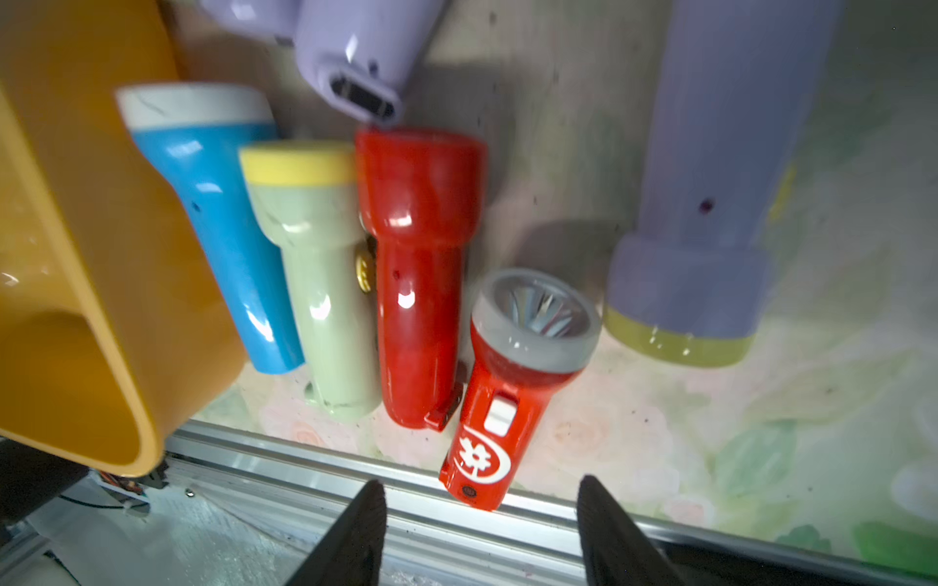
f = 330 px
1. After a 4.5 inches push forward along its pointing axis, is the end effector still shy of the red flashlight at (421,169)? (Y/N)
N
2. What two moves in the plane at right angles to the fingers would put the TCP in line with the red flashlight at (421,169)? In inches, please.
left by 0.7 inches and up by 3.0 inches
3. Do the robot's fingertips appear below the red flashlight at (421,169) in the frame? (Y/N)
Y
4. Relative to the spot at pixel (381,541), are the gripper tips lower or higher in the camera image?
higher
